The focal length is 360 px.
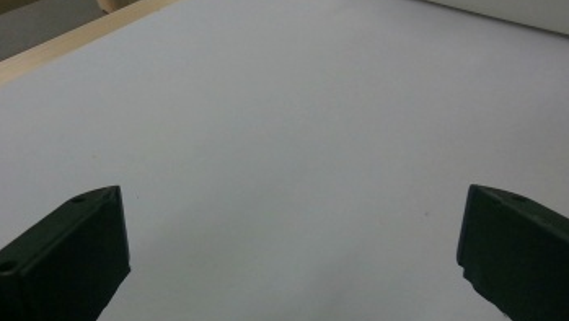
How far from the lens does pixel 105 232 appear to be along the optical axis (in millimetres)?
78

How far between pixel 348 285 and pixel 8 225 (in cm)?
20.6

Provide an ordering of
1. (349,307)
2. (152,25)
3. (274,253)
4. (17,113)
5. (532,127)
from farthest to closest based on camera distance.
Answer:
(152,25) > (17,113) > (532,127) > (274,253) > (349,307)

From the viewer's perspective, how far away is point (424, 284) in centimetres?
17.9

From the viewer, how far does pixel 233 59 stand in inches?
12.76

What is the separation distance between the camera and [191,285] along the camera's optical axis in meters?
0.180

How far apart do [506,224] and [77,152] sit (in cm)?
26.2

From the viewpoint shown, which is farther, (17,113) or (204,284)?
(17,113)

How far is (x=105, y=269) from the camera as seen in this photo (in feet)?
0.252

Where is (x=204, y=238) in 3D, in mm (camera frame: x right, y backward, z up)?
(-46, -199, -45)

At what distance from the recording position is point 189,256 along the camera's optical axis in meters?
0.191

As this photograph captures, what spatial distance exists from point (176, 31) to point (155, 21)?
1.48 inches

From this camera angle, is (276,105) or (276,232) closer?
(276,232)

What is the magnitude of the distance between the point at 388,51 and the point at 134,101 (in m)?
0.224

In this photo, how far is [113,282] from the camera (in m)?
0.079

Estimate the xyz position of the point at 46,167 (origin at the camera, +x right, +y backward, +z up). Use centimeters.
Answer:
(-16.8, -23.9, -0.5)

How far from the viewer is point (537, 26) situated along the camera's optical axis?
31.9cm

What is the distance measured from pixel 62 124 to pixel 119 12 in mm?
249

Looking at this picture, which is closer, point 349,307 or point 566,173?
point 349,307

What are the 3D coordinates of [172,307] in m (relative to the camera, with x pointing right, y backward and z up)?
(-0.057, -0.172, -0.074)

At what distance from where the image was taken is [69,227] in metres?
0.068

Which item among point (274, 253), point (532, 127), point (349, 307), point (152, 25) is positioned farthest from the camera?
point (152, 25)

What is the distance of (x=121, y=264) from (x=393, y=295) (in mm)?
138
